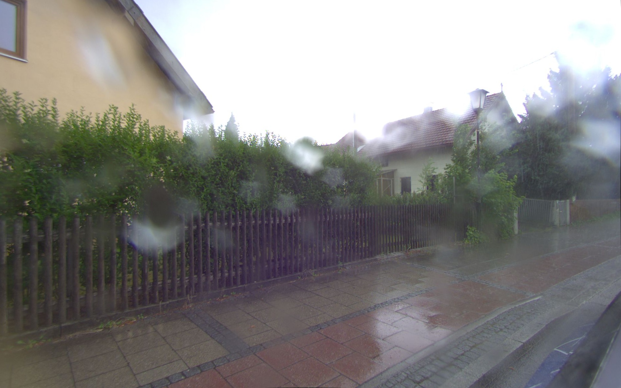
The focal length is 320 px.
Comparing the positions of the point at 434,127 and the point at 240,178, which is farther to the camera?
the point at 434,127

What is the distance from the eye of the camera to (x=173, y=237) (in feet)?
13.6

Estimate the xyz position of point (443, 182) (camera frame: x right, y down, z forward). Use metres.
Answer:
(4.34, -0.25, 10.15)

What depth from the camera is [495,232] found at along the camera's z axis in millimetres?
9469

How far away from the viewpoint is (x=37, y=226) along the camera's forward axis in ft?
10.4

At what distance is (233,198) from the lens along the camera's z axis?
183 inches

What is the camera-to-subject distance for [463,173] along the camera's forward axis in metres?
9.88

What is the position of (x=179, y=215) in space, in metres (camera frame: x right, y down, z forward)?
(-1.57, 0.30, 3.98)

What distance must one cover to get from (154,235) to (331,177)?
128 inches

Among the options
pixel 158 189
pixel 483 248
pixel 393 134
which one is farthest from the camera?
pixel 393 134

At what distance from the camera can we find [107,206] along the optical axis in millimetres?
3644

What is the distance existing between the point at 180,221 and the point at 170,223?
144mm

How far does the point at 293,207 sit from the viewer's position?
5.16 metres

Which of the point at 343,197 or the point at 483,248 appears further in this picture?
the point at 483,248

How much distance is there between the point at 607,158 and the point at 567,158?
6.97 meters

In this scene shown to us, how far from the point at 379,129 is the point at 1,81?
23676mm

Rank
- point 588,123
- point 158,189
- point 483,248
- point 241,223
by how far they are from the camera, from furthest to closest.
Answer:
point 588,123 > point 483,248 > point 241,223 > point 158,189

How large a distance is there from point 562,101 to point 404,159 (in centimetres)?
970

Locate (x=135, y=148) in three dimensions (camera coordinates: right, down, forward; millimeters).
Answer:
(-2006, -472, 3775)

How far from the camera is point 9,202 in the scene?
121 inches

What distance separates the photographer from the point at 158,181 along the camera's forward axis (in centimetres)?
400

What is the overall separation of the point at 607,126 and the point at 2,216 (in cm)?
2499

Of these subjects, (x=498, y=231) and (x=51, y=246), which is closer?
(x=51, y=246)
